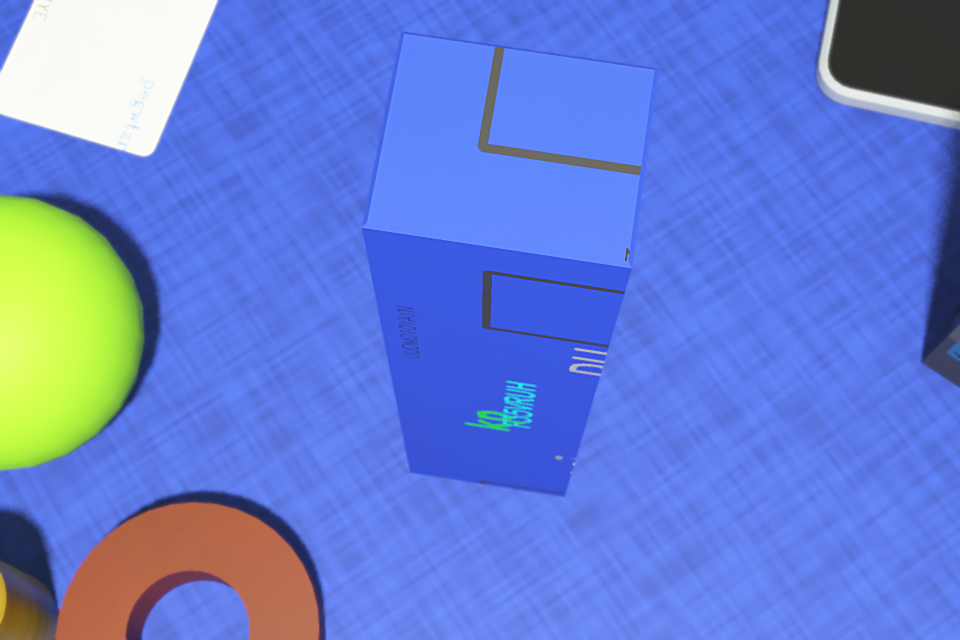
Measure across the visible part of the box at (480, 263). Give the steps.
True size: about 4.4 cm
Opposite edges: (366, 247), (626, 284)
Apparent size = sqrt((626 - 366)^2 + (284 - 247)^2) = 263 px
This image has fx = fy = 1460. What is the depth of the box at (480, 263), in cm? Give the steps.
Depth = focal length * true size / apparent size = 1460 * 4.4 / 263 = 24.4 cm
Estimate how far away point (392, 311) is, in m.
0.28
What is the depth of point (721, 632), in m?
0.40
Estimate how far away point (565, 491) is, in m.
0.40
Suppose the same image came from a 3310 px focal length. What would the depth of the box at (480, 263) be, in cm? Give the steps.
Depth = focal length * true size / apparent size = 3310 * 4.4 / 263 = 55.4 cm
